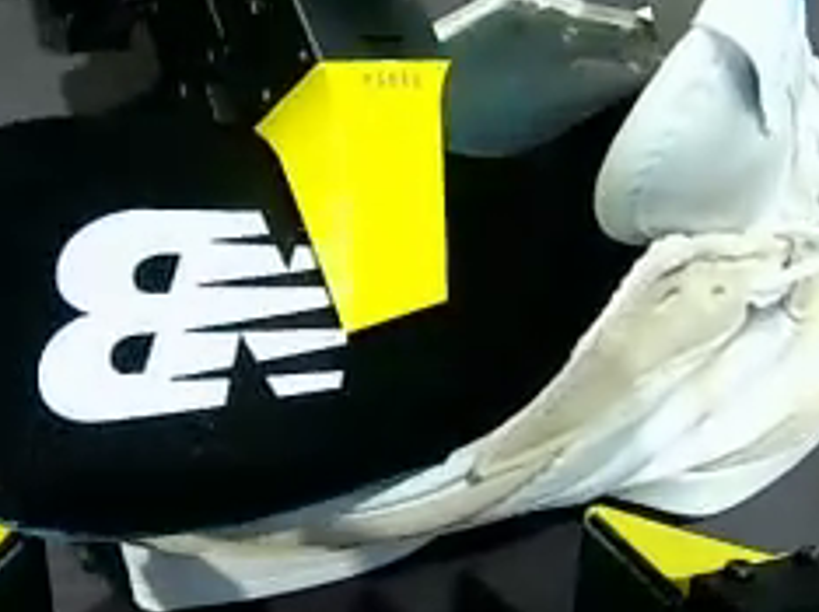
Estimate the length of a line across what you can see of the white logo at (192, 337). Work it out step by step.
Actual span: about 2.8 cm
Edge pixels: (192, 211), (192, 410)
Span in pixels = 410 - 211 = 199 px
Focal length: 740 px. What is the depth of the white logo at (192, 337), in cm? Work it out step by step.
Depth = focal length * actual span / span in pixels = 740 * 2.8 / 199 = 10.4 cm
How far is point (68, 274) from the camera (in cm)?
9.2
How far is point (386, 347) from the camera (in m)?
0.111
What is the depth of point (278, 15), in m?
0.107
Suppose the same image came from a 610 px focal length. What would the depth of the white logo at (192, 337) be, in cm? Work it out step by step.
Depth = focal length * actual span / span in pixels = 610 * 2.8 / 199 = 8.6 cm
